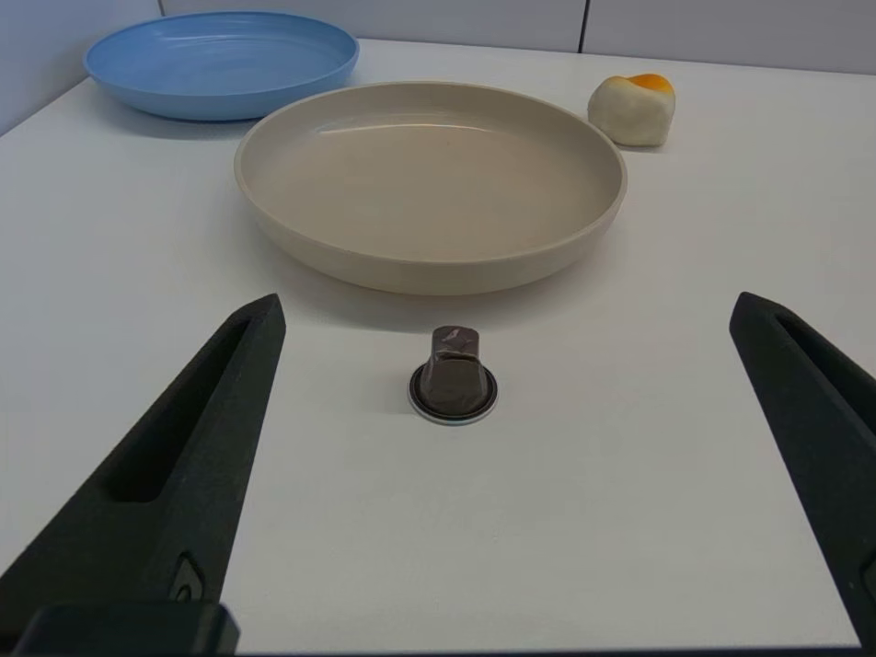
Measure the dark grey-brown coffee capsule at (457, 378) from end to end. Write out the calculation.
Physical size ≈ 3.8 cm
Opposite edges: (436, 423), (478, 337)
Size in pixels = √((478 - 436)² + (423 - 337)²) = 96 px
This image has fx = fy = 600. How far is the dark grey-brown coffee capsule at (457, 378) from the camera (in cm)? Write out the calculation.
Distance = focal length × physical size / size in pixels = 600 × 3.8 / 96 = 23.8 cm
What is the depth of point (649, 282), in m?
0.303
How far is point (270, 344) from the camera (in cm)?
11.2
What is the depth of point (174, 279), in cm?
28.7
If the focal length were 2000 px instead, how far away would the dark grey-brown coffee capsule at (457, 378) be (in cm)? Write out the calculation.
Distance = focal length × physical size / size in pixels = 2000 × 3.8 / 96 = 79.2 cm
